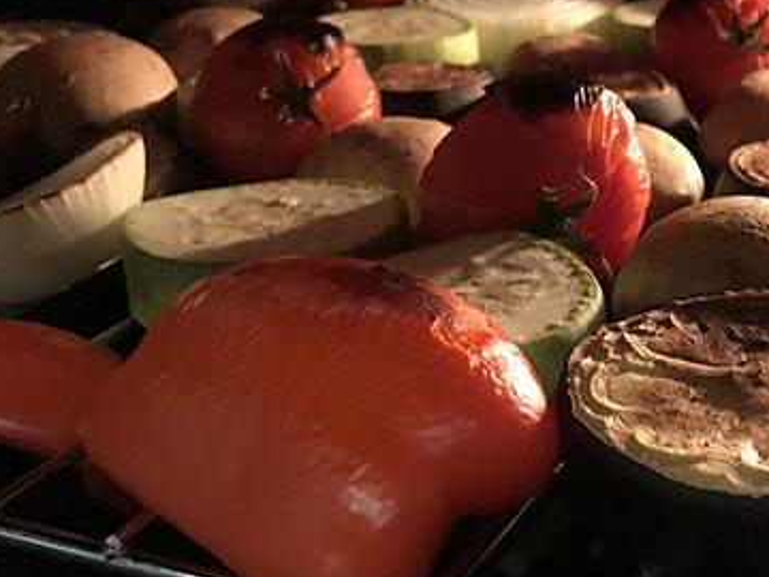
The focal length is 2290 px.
the halved bell pepper near [323, 430] depth estimate	0.376 meters.
point [336, 409] depth estimate	0.378 meters.
depth to point [400, 313]	0.394 meters.
front-most of point [321, 377], point [99, 84]	Point [321, 377].
distance the halved bell pepper near [323, 430] to point [321, 377]	0.011 meters.
line length point [99, 84] to point [400, 313]	0.241 meters.
